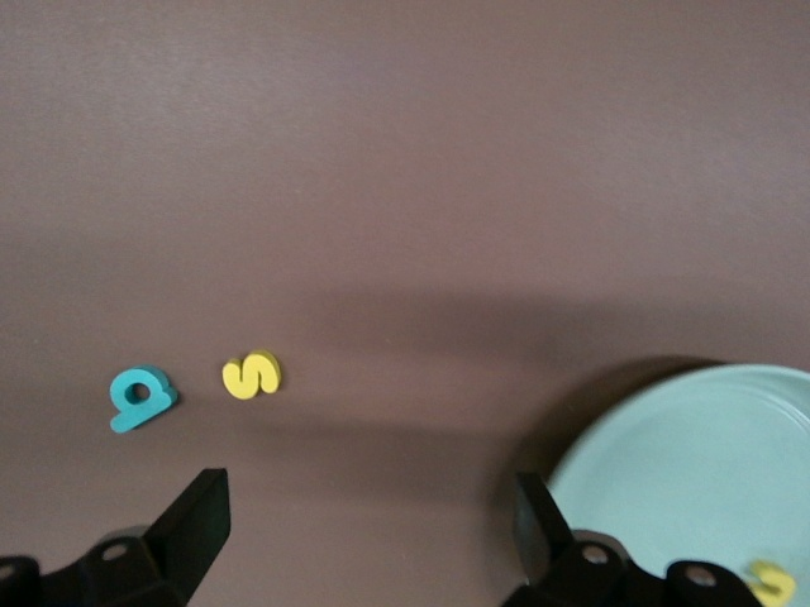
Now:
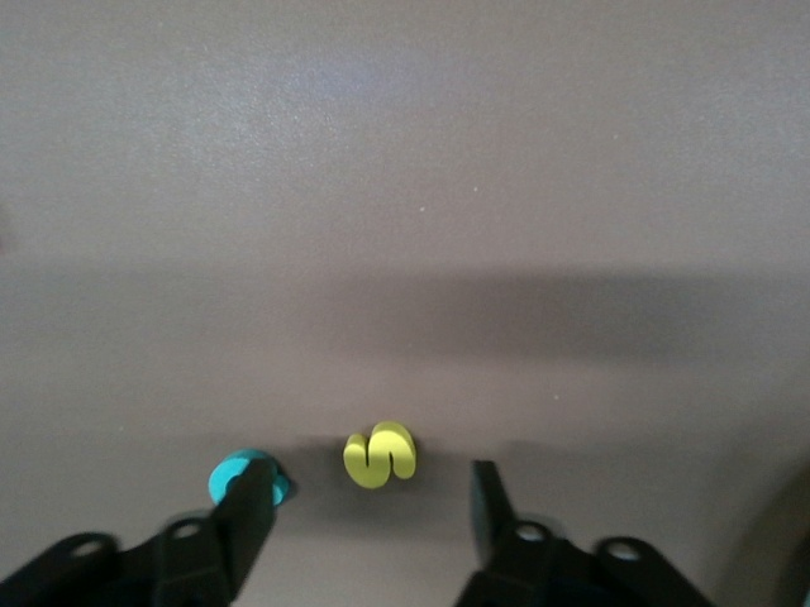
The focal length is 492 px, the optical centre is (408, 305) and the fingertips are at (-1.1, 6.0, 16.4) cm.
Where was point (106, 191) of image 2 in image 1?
[42, 145]
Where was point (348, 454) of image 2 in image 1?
[226, 371]
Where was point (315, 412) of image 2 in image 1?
[203, 338]
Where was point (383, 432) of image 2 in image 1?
[255, 356]
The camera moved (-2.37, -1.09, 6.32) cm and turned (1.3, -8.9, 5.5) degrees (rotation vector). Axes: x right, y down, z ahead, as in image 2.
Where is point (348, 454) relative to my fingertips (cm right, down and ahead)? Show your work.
Match in image 1: (226, 371)
Lens distortion: small
Corrected for the turn = (226, 371) rotated by (-1.3, 8.9, -5.5) degrees = (315, 392)
Shift in y = 392 - 454 = -62 px
Pixels from centre = 392 - 305 = 87 px
Depth = (focal length * move down - pixels from centre * move ahead) / shift = (492 * (-1.09) - 87 * 6.32) / (-62) = (-536.28 - 549.84) / (-62) = -1086.12 / (-62) = 17.5 cm
Right of the camera = (x - centre x) * depth / focal length = (348 - 408) * 17.5 / 492 = -2.1 cm
Down from the camera = (y - centre y) * depth / focal length = (454 - 305) * 17.5 / 492 = 5.3 cm
From the fingertips = (right, down, depth) - fingertips = (-2.1, 5.3, 17.5) - (-1.1, 6.0, 16.4) = (-1.0, -0.7, 1.1) cm
Between the fingers? maybe
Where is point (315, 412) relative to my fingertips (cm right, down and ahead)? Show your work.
Match in image 1: (203, 338)
Lens distortion: small
Corrected for the turn = (203, 338) rotated by (-1.3, 8.9, -5.5) degrees = (292, 362)
Shift in y = 362 - 412 = -50 px
Pixels from centre = 362 - 305 = 57 px
Depth = (focal length * move down - pixels from centre * move ahead) / shift = (492 * (-1.09) - 57 * 6.32) / (-50) = (-536.28 - 360.24) / (-50) = -896.52 / (-50) = 17.9 cm
Right of the camera = (x - centre x) * depth / focal length = (315 - 408) * 17.9 / 492 = -3.4 cm
Down from the camera = (y - centre y) * depth / focal length = (412 - 305) * 17.9 / 492 = 3.9 cm
From the fingertips = (right, down, depth) - fingertips = (-3.4, 3.9, 17.9) - (-1.1, 6.0, 16.4) = (-2.3, -2.1, 1.5) cm
Between the fingers? no
